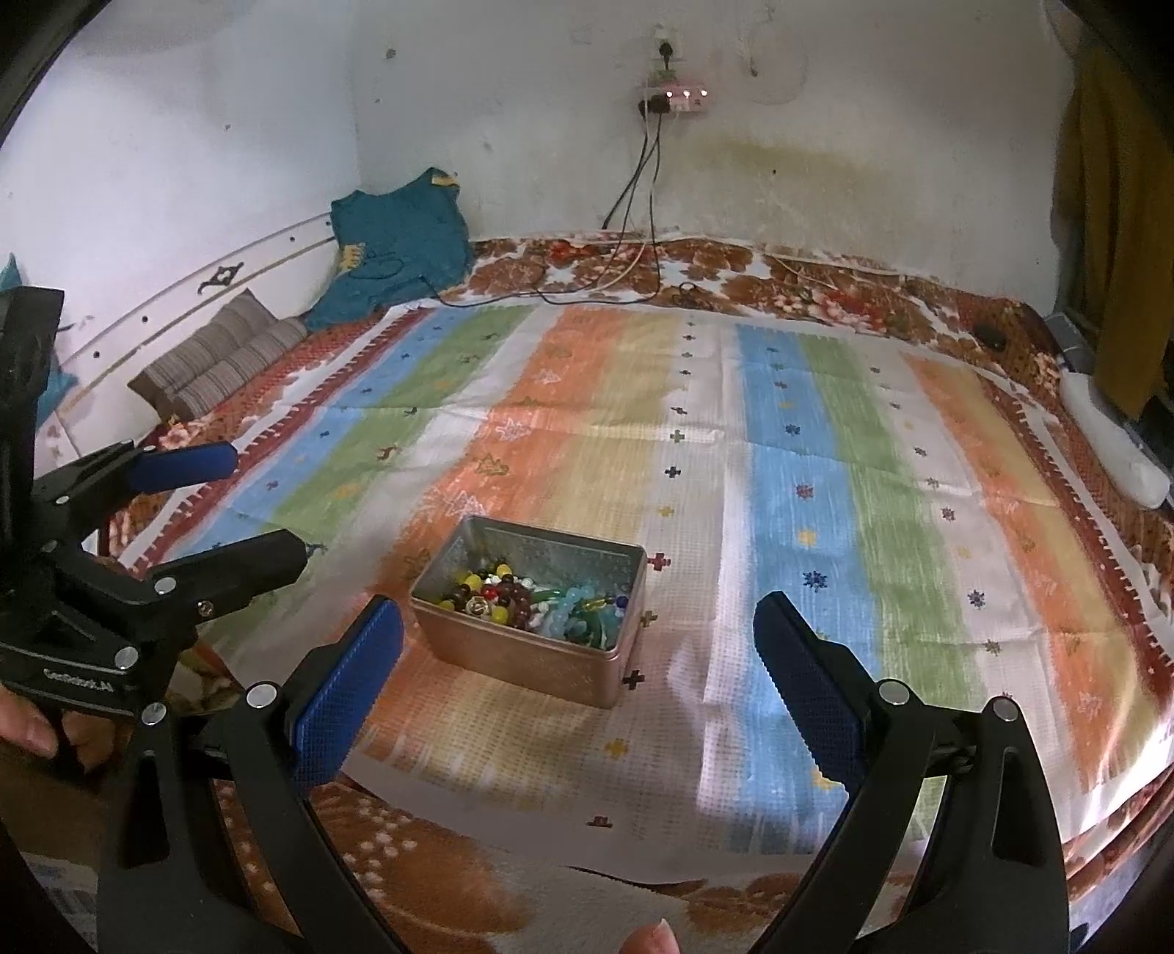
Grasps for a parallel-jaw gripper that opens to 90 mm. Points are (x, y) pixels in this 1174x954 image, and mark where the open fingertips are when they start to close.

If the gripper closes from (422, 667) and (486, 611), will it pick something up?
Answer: Yes

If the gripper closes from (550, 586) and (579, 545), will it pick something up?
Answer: Yes

